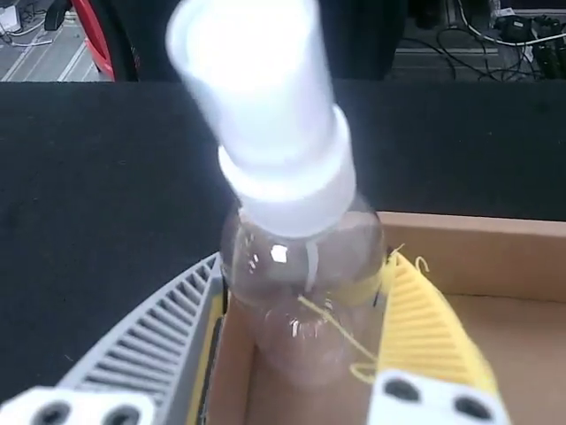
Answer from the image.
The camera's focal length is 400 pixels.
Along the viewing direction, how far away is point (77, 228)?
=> 21.8 cm
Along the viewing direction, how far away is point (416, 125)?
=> 22.8 cm
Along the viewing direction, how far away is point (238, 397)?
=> 14.6 cm
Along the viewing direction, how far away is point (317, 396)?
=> 15.4 cm
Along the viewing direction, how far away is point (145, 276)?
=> 19.6 cm
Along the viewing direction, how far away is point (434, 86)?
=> 24.1 cm
